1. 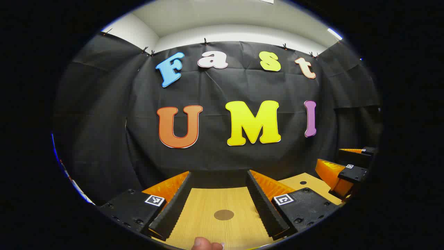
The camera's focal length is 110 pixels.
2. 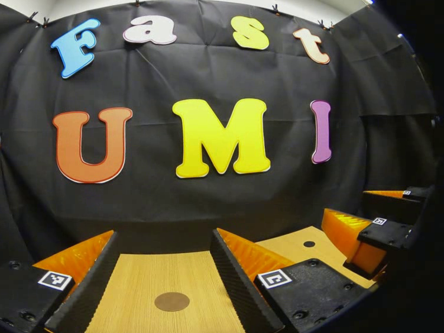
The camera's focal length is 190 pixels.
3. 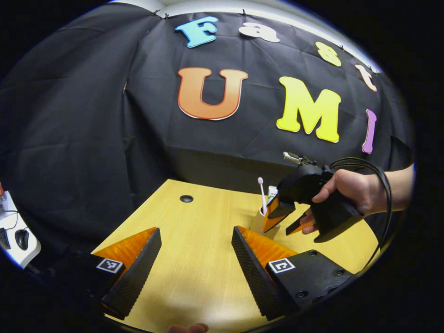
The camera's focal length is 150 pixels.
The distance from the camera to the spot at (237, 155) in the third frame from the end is 68 cm.
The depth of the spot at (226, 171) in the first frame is 69 cm.
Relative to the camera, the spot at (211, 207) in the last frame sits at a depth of 54 cm.
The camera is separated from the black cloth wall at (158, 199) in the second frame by 65 cm.
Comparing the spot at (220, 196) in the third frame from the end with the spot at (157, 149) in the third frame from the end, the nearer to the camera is the spot at (220, 196) in the third frame from the end.
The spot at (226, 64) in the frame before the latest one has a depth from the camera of 66 cm.
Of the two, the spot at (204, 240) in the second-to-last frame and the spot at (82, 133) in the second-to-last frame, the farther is the spot at (204, 240) in the second-to-last frame.
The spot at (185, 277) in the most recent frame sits 23 cm from the camera.
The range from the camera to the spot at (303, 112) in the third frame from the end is 63 cm.
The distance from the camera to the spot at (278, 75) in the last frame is 54 cm.
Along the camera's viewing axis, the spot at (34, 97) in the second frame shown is 44 cm out.
